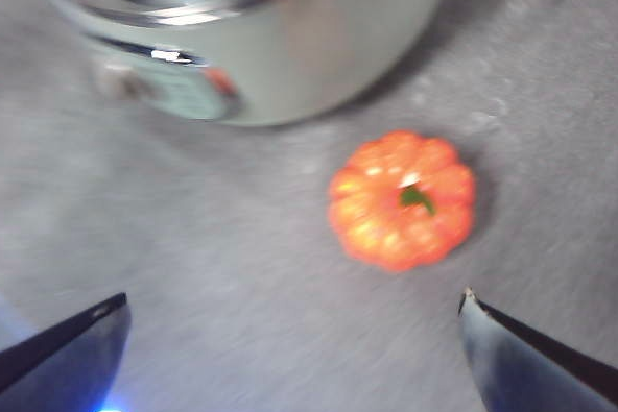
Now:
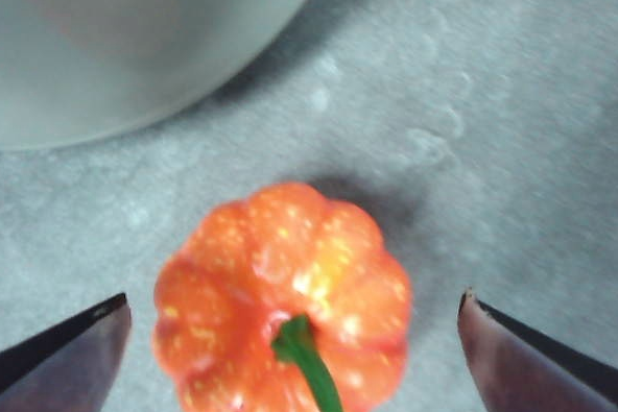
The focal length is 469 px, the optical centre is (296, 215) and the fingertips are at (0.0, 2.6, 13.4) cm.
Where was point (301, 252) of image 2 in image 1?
[410, 156]
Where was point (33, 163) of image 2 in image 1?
[249, 142]
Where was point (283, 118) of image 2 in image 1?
[395, 110]
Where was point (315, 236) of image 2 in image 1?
[418, 149]
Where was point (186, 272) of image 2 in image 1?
[350, 170]
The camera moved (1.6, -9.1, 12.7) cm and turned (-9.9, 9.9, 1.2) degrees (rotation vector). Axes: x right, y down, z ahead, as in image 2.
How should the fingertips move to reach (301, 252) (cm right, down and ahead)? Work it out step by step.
Match in image 1: (410, 156)
Lens distortion: small
Without the rotation = (410, 156) rotated by (9.9, -9.9, -1.2) degrees = (327, 72)
Parallax in y = 72 - 252 = -180 px
Pixels from centre = 72 - 215 = -143 px
Depth = (focal length * move down - pixels from centre * move ahead) / parallax = (469 * (-9.1) - (-143) * 12.7) / (-180) = (-4267.9 - (-1816.1)) / (-180) = -2451.8 / (-180) = 13.6 cm
Right of the camera = (x - centre x) * depth / focal length = (301 - 296) * 13.6 / 469 = 0.1 cm
Down from the camera = (y - centre y) * depth / focal length = (252 - 215) * 13.6 / 469 = 1.1 cm
From the fingertips = (right, down, depth) - fingertips = (0.1, 1.1, 13.6) - (0.0, 2.6, 13.4) = (0.1, -1.5, 0.2) cm
Between the fingers? maybe
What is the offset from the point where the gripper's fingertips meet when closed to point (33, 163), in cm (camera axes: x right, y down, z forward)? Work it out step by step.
Match in image 1: (249, 142)
Lens distortion: small
Without the rotation = (249, 142) rotated by (9.9, -9.9, -1.2) degrees = (158, 54)
Parallax in x = 158 - 33 = 125 px
Pixels from centre = 158 - 296 = -138 px
Depth = (focal length * move right - pixels from centre * move ahead) / parallax = (469 * 1.6 - (-138) * 12.7) / 125 = (750.4 - (-1752.6)) / 125 = 2503 / 125 = 20.0 cm
Right of the camera = (x - centre x) * depth / focal length = (33 - 296) * 20.0 / 469 = -11.2 cm
Down from the camera = (y - centre y) * depth / focal length = (163 - 215) * 20.0 / 469 = -2.2 cm
From the fingertips = (right, down, depth) - fingertips = (-11.2, -2.2, 20.0) - (0.0, 2.6, 13.4) = (-11.2, -4.8, 6.6) cm
Between the fingers? no
